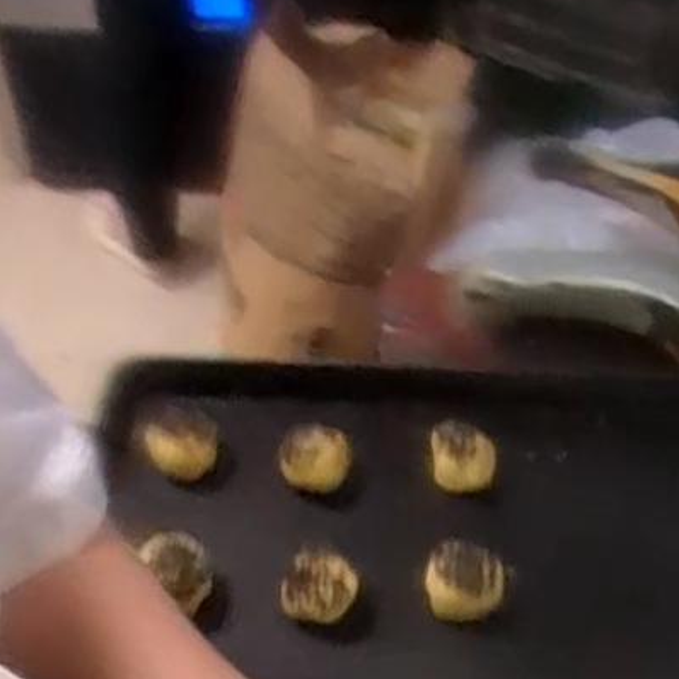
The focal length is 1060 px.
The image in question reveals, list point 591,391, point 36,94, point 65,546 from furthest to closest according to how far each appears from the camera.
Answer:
1. point 36,94
2. point 591,391
3. point 65,546

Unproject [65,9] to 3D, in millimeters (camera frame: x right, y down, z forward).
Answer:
(-377, -454, 1519)

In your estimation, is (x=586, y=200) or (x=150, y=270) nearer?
(x=586, y=200)

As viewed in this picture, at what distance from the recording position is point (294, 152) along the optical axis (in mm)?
1279

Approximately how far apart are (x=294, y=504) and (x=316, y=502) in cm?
1.3

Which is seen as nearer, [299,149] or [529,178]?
[529,178]

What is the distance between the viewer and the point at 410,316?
125.1 cm

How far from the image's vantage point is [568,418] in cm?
65.8

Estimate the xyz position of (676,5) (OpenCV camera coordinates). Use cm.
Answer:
(25.8, -25.5, 81.7)

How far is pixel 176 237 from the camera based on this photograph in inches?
67.39

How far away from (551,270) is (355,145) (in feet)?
0.88

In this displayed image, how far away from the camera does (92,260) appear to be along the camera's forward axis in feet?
5.94

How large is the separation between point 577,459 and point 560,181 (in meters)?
0.52

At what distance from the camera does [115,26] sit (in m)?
1.47

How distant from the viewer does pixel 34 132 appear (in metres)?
1.78

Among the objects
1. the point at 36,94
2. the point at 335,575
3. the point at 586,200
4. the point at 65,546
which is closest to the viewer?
the point at 65,546

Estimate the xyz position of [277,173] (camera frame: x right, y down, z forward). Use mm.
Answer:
(-75, -200, 1306)

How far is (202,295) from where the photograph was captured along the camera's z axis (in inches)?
67.83

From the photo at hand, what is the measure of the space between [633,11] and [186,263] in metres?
1.01

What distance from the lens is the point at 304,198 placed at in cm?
129.2

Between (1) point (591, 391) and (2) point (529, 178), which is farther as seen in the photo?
(2) point (529, 178)

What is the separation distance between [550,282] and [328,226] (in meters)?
0.28

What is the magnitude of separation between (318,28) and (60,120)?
0.53 meters
